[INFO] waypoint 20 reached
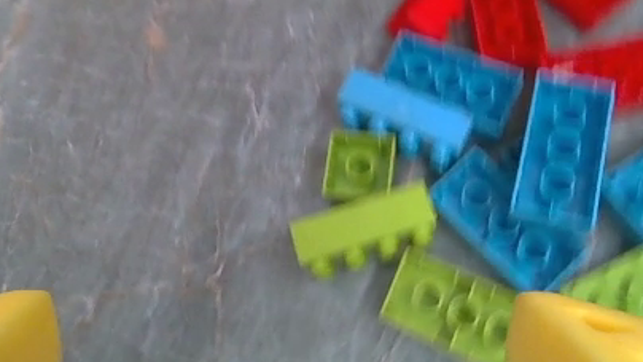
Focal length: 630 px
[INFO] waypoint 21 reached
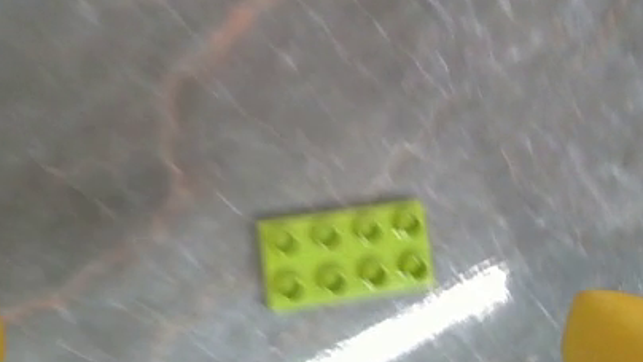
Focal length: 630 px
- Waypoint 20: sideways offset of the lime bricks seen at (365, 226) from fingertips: right 38 mm
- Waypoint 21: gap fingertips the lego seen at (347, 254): 141 mm
